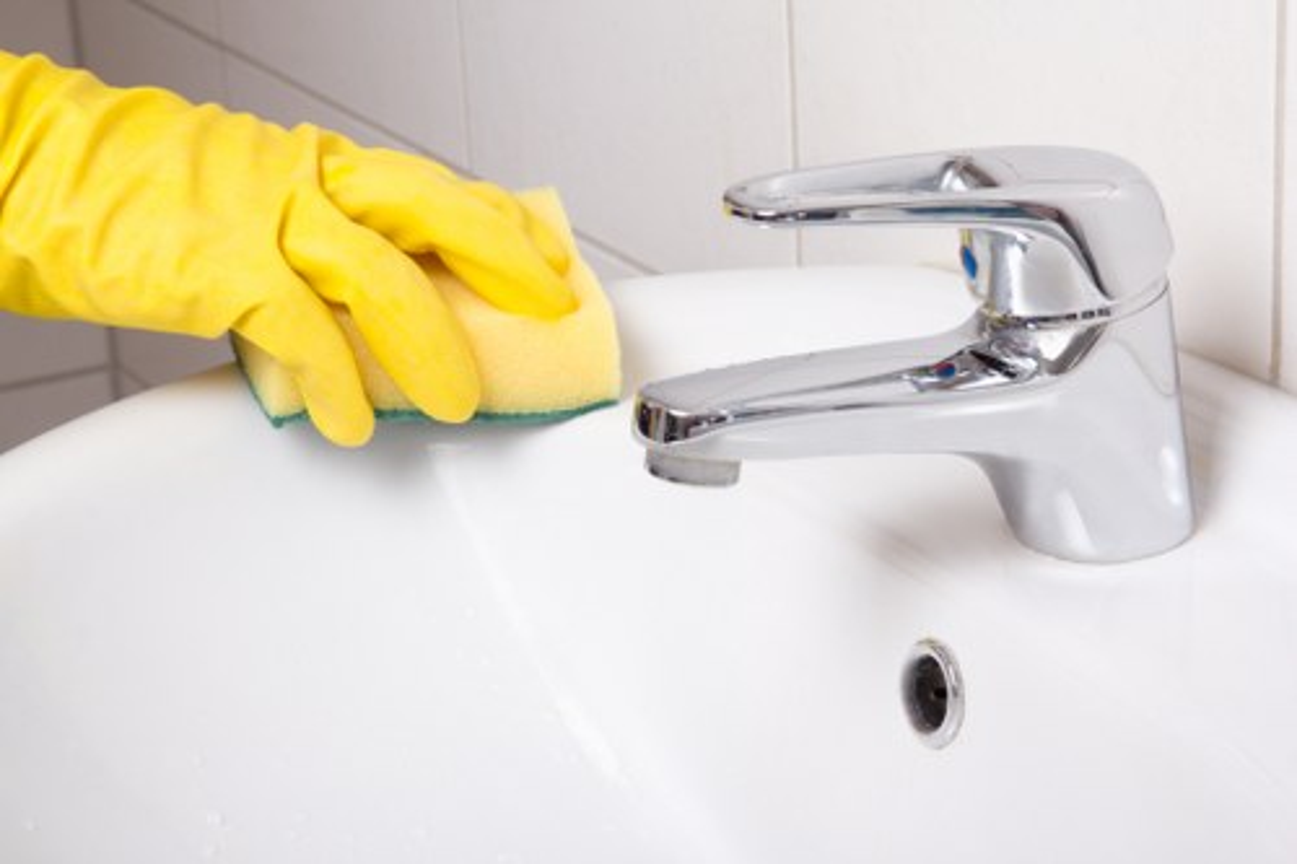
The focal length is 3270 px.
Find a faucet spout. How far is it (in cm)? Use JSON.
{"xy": [994, 372], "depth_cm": 81.1}
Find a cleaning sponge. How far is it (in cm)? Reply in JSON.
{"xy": [496, 346], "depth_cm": 94.6}
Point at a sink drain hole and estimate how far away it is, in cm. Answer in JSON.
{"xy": [932, 694], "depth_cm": 85.7}
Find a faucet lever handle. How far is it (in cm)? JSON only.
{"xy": [999, 219], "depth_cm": 78.9}
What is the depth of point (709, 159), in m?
1.16
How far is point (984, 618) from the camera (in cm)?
83.3
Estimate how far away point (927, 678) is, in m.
0.86
